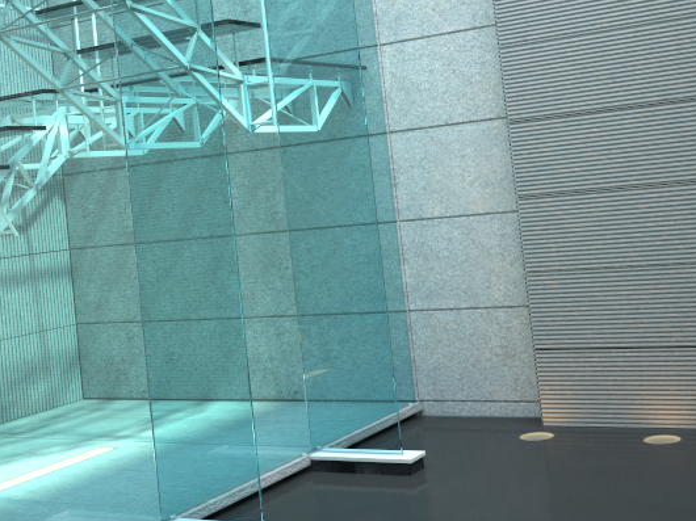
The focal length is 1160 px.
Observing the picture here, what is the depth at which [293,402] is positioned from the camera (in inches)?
175

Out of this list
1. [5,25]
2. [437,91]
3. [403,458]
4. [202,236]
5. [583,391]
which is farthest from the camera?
[437,91]

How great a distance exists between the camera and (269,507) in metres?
4.02

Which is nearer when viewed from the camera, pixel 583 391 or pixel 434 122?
pixel 583 391

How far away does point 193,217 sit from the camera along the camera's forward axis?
353 cm

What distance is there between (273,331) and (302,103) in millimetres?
864

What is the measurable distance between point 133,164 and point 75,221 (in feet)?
1.02

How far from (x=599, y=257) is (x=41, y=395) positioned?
239 cm

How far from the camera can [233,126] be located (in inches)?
165

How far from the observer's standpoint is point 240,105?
13.9ft

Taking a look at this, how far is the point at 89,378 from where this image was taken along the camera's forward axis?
3.44 meters

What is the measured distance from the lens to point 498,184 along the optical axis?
507cm

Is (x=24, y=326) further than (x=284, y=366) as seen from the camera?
No

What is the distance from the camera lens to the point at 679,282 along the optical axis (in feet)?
15.1

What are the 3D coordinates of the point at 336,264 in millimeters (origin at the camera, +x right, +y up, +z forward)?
(-43, -13, 4398)

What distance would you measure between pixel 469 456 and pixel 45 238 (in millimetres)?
1950

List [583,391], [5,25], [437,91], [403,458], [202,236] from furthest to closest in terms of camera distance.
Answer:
[437,91], [583,391], [403,458], [202,236], [5,25]

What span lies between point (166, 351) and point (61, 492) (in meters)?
0.55

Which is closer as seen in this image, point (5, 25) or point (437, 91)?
point (5, 25)

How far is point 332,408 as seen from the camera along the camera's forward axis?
14.7 feet

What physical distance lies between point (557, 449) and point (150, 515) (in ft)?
5.29

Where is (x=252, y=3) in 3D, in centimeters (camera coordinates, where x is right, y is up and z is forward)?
(-36, 98, 435)

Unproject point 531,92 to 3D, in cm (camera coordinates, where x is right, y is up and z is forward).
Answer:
(74, 69, 477)
